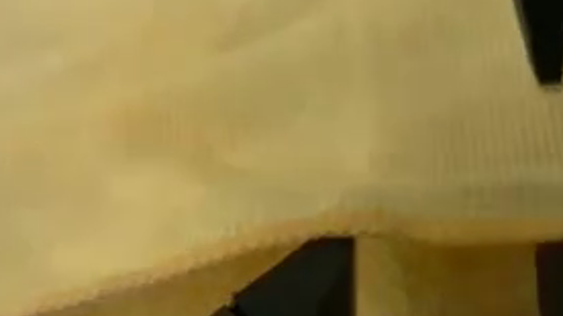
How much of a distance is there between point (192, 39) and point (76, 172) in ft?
0.139

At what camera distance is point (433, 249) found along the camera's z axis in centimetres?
12.2

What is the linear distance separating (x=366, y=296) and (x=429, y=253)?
0.014 meters

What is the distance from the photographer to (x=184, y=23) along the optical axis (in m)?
0.175

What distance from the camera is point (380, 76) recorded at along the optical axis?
0.486 feet

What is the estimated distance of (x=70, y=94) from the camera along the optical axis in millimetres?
175

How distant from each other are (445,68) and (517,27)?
0.019 m

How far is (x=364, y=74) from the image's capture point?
150 millimetres

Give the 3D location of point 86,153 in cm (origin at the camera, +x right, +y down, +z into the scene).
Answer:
(-4.5, -0.1, 16.4)

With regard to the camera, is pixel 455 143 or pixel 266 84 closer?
pixel 455 143

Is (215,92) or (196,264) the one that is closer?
(196,264)

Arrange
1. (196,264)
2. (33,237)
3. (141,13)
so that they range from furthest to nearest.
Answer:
1. (141,13)
2. (33,237)
3. (196,264)

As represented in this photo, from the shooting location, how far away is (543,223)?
0.354 ft

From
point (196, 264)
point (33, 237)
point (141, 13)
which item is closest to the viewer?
point (196, 264)

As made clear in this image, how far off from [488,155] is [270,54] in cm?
6.0

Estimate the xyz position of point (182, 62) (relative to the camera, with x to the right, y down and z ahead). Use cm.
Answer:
(-2.4, -2.4, 16.9)

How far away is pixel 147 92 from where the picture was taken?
0.168 meters

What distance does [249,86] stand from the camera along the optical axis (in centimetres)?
15.9

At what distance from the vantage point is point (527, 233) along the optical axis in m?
0.109

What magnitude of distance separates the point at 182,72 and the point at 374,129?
53 millimetres

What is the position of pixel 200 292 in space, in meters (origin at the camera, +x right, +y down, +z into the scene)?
(-0.015, 0.026, 0.134)

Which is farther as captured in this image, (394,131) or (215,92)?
(215,92)

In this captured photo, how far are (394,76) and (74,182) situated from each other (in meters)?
0.077
